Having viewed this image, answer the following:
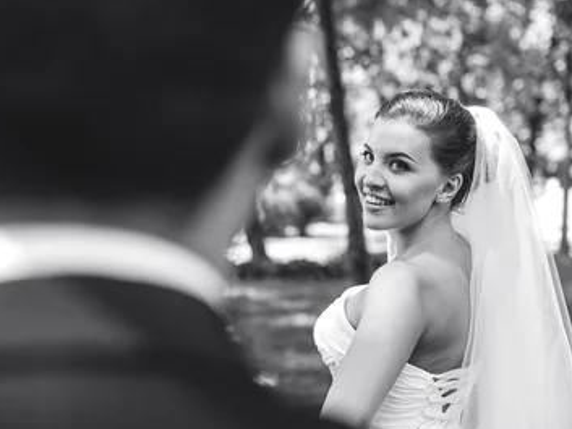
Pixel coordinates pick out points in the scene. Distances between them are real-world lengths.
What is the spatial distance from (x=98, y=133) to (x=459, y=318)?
2463mm

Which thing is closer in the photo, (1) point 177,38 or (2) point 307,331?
(1) point 177,38

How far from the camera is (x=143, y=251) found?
2.71ft

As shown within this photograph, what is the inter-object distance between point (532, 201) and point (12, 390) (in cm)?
339

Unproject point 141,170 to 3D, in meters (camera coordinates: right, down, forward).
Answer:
(-0.14, -0.04, 0.84)

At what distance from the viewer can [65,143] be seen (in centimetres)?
82

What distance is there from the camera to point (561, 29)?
10.6 m

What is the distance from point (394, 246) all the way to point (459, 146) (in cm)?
59

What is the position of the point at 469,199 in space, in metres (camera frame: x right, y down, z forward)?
(0.76, -0.06, 3.58)

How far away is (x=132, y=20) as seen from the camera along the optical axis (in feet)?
2.70

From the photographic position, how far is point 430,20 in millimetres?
14361

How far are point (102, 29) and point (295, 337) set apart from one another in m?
11.2

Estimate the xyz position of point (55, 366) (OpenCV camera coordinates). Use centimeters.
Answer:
(-20, 13, 75)

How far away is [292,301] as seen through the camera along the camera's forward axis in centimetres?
1621

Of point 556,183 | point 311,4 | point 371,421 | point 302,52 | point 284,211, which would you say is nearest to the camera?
point 302,52

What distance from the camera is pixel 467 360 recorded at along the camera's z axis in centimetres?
323

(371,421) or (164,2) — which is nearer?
(164,2)

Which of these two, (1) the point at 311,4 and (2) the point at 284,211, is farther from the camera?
(2) the point at 284,211

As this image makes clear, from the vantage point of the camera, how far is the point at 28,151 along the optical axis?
0.83m

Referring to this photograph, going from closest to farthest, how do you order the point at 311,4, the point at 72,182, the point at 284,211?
the point at 72,182
the point at 311,4
the point at 284,211

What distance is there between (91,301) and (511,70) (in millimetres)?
14842

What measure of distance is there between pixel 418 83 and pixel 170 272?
55.9 feet

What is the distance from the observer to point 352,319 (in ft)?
9.83
